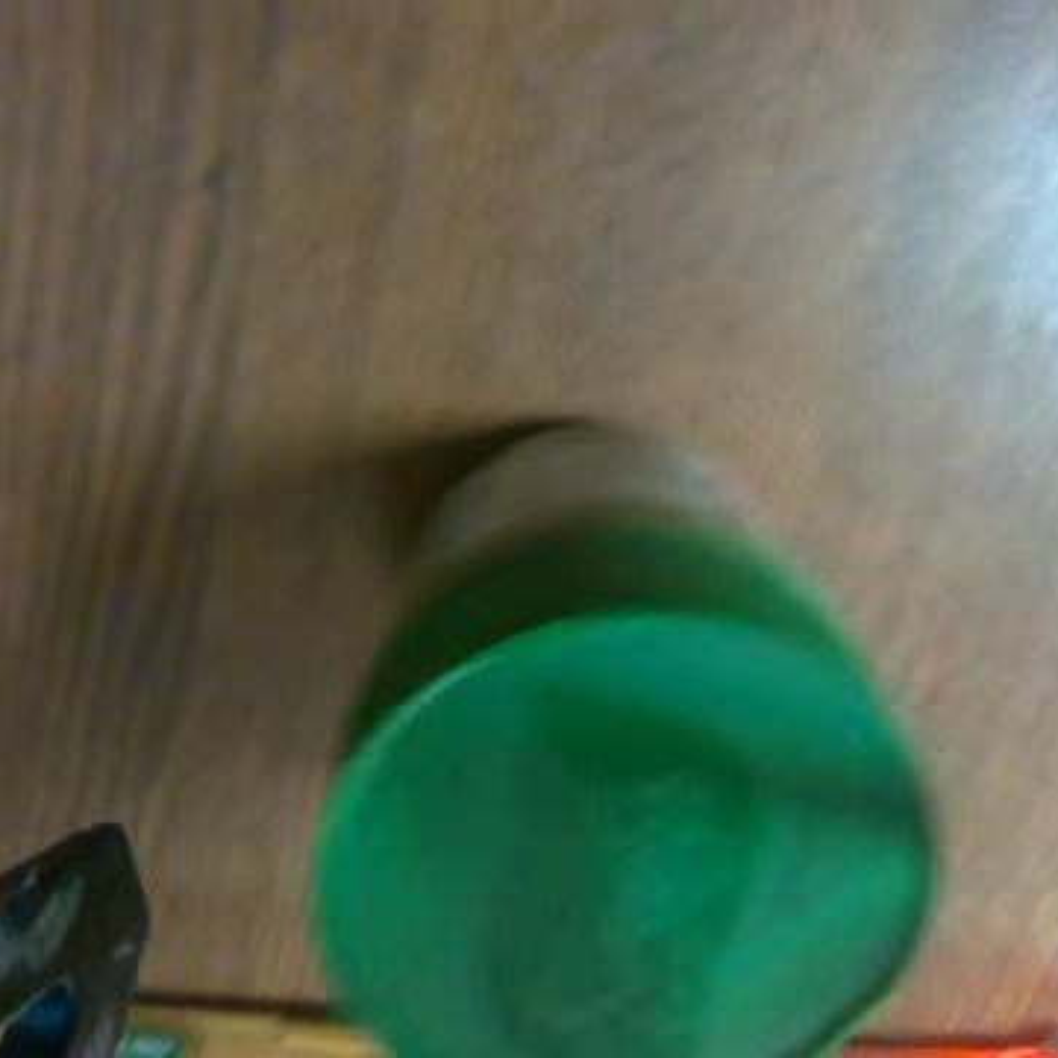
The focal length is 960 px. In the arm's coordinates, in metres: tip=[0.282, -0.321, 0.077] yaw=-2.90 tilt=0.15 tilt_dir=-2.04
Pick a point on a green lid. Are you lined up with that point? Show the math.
Green lid: pixel (627, 794)
Going straight down, the gripper lands at: (641, 851)
Gap right in the picture ≈ -0.001 m
Gap up in the picture ≈ 0.007 m
Picture right, in the arm's axes = (cos(yaw), sin(yaw)) = (cos(-2.90), sin(-2.90)) = (-0.971, -0.239)
Picture up, in the arm's axes = (-sin(yaw), cos(yaw)) = (0.239, -0.971)
Move = gap right × picture right + gap up × picture up = -0.001 × (-0.971, -0.239) + 0.007 × (0.239, -0.971) = (0.003, -0.007) m
New position = tip + move = (0.282, -0.321) + (0.003, -0.007) = (0.285, -0.328) m
Length of the move = √(0.003² + (-0.007)²) = 0.008 m
Lined up (within 0.02 m)? 0.008 < 0.02, so yes
